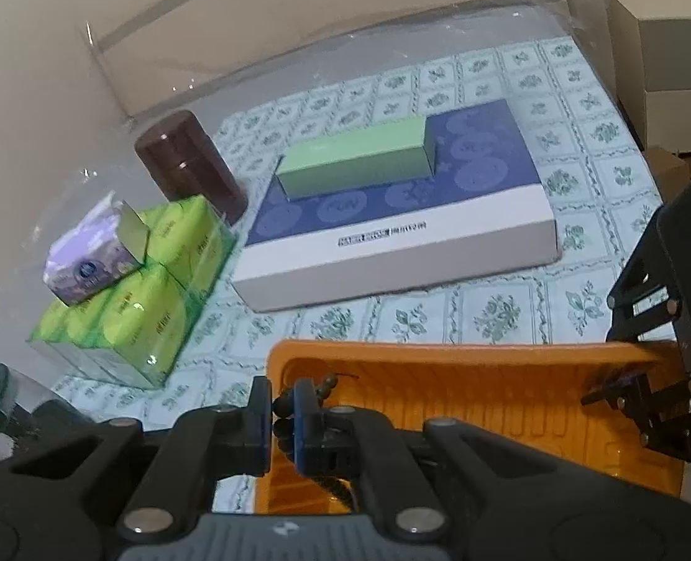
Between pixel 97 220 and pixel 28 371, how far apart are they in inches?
13.70

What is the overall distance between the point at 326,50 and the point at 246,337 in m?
0.97

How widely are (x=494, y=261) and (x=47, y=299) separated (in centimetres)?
82.8

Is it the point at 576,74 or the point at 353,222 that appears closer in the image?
the point at 353,222

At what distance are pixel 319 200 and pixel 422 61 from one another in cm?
53.4

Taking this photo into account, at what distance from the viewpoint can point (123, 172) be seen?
3.670ft

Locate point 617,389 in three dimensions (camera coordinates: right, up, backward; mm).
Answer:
(156, -61, -225)

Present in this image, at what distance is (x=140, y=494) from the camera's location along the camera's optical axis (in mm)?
63

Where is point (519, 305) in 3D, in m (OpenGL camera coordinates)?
(0.164, -0.023, -0.412)

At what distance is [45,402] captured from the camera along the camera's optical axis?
0.45 meters

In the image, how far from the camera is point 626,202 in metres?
0.44

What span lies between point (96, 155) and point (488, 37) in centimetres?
128.3

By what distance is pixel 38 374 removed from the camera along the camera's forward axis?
628 millimetres

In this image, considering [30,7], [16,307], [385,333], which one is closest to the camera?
[385,333]

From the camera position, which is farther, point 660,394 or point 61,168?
point 61,168

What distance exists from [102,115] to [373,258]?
1457 mm

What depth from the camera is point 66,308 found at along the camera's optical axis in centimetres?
56.0

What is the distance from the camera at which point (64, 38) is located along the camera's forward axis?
4.112ft

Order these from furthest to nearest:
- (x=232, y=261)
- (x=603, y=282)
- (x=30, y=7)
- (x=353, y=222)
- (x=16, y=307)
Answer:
(x=30, y=7) → (x=16, y=307) → (x=232, y=261) → (x=353, y=222) → (x=603, y=282)

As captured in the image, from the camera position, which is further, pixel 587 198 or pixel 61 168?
pixel 61 168

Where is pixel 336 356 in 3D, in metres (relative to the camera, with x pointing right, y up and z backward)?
(-0.005, -0.047, -0.282)

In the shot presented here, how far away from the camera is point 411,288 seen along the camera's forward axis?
0.48 m

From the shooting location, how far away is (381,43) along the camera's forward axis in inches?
41.87
